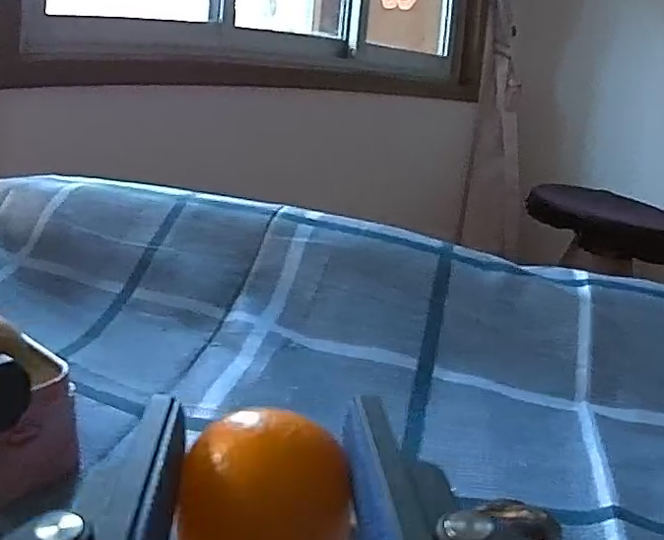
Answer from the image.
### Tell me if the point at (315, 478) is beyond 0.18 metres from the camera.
No

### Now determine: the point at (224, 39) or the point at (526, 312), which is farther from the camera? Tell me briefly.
the point at (224, 39)

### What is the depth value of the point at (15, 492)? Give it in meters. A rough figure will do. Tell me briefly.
The point at (15, 492) sits about 0.21 metres away.

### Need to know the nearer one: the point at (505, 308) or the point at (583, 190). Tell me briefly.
I'd say the point at (505, 308).

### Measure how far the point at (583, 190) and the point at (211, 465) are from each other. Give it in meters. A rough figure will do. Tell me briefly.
Close to 2.40 metres.

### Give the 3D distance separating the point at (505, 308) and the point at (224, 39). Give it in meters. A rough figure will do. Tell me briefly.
Around 1.34 metres.

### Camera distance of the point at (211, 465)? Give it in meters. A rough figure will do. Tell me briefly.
0.11 metres or so.

